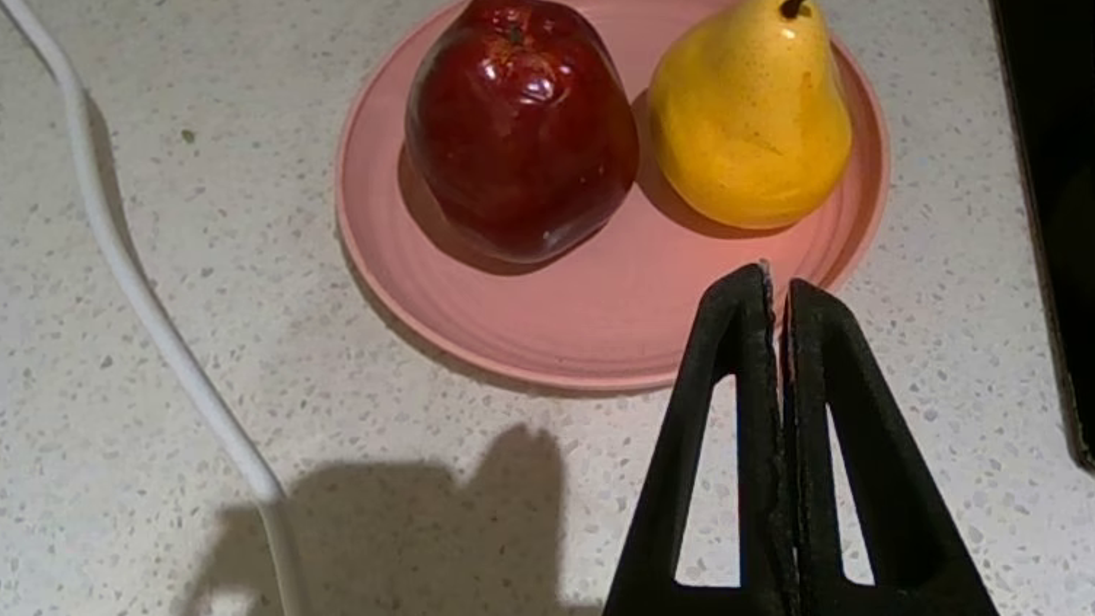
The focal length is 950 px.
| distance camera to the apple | 11 inches |
